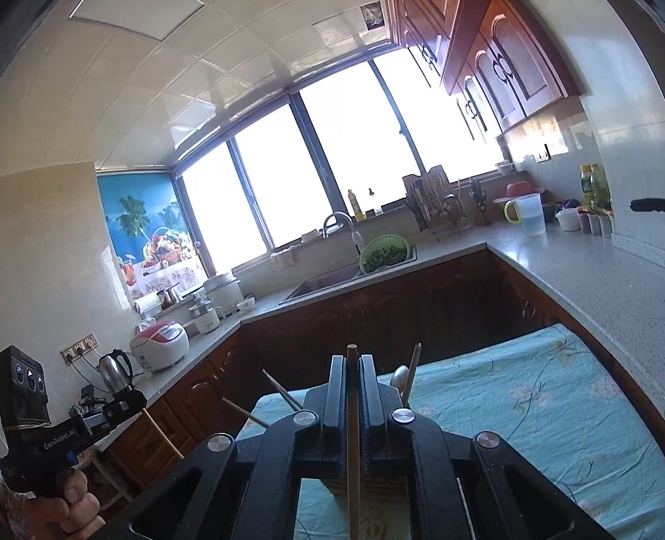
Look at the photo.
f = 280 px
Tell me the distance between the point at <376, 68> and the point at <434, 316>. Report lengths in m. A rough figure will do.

about 1.74 meters

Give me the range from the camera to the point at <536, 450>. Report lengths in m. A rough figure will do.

about 0.22 meters

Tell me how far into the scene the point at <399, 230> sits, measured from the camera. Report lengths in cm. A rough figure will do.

about 171 centimeters

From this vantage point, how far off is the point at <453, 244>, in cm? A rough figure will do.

about 128 centimeters

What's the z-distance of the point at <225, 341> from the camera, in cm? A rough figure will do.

about 141 centimeters

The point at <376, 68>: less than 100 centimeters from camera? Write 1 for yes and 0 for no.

0

